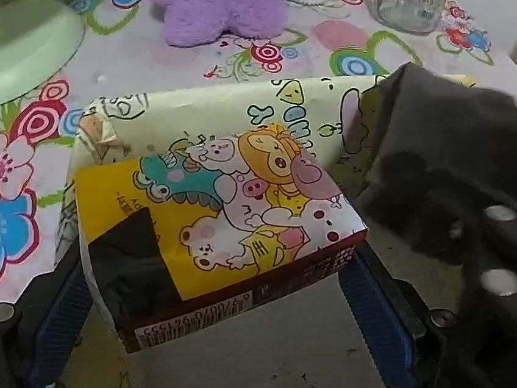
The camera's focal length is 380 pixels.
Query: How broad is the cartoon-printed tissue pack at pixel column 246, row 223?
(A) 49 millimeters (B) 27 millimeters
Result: A
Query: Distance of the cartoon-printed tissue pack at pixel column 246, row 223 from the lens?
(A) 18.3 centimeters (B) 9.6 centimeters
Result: B
